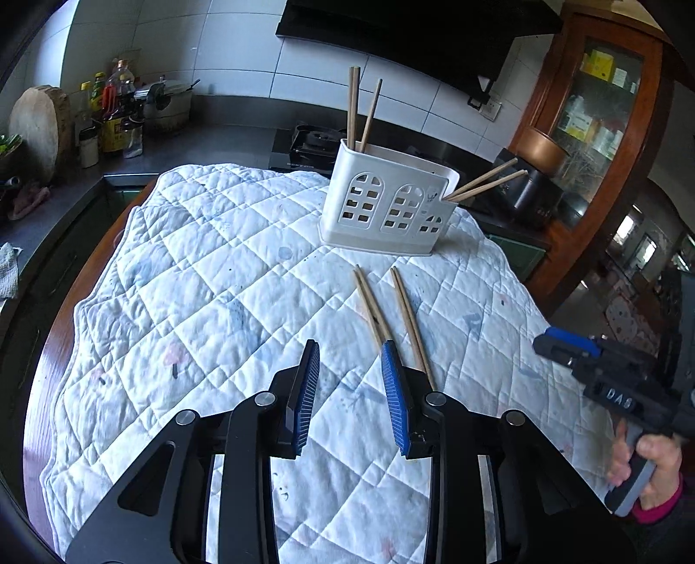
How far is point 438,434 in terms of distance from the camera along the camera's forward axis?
0.225ft

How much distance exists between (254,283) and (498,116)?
1.349 metres

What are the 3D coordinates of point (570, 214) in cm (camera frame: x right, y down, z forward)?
(99.1, -29.8, 87.9)

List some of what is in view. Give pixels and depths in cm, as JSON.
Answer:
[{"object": "quilt", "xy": [195, 269], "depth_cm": 28.1}]

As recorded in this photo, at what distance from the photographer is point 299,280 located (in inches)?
12.43

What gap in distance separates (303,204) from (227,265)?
19.8 centimetres

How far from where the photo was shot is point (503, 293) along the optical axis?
17.09 inches

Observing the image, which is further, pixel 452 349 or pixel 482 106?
pixel 482 106

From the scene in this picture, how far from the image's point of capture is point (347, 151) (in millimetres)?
292

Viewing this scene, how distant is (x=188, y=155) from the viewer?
21.70 inches

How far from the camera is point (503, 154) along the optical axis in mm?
891

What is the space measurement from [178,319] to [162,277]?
6.8cm

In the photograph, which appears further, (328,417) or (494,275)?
(494,275)

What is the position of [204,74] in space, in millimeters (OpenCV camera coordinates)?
(-550, -774, 668)

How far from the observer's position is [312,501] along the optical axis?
0.148 meters

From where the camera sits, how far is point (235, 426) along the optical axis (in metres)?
0.065

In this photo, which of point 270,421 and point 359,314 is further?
point 359,314

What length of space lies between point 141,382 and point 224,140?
2.470 feet
